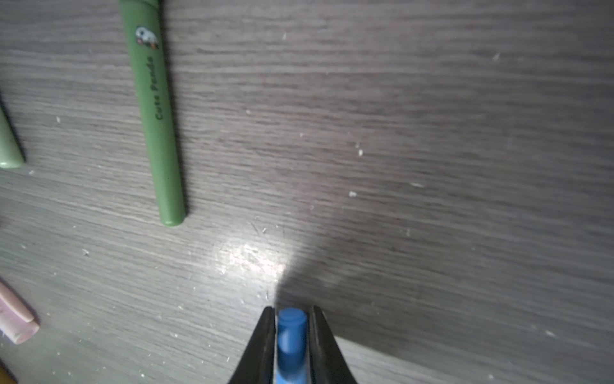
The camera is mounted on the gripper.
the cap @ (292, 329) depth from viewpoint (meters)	0.084
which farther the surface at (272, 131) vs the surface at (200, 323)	surface at (200, 323)
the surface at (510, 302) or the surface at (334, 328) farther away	surface at (334, 328)
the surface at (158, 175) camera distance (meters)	0.091
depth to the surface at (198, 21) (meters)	0.082
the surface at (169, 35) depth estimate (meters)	0.086
